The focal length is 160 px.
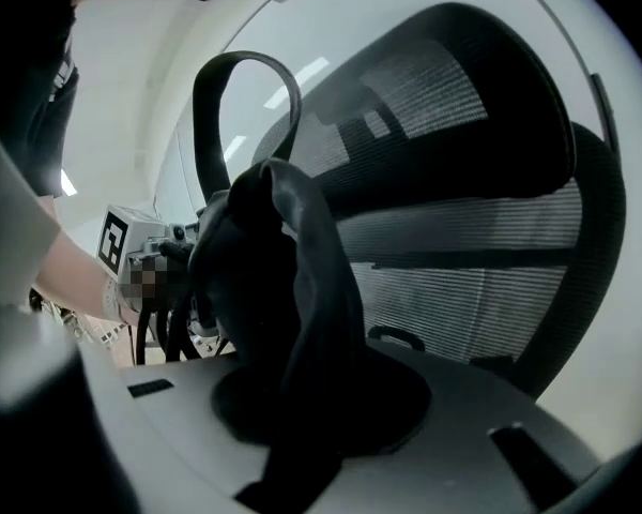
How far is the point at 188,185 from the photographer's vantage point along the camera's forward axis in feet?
4.622

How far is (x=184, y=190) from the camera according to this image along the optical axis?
1494 millimetres

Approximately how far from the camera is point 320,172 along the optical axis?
0.221 m

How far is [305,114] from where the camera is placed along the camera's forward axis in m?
0.187

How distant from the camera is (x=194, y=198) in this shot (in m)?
1.441

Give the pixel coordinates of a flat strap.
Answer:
(244, 101)
